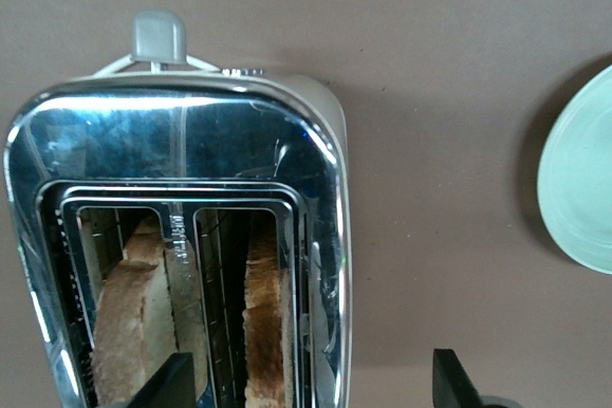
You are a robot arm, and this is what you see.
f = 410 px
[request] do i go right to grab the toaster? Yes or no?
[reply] no
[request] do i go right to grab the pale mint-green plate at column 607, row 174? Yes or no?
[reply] yes
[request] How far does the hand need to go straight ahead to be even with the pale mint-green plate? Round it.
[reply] 20 cm
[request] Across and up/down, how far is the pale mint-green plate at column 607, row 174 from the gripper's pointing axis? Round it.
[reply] 24 cm right; 7 cm up
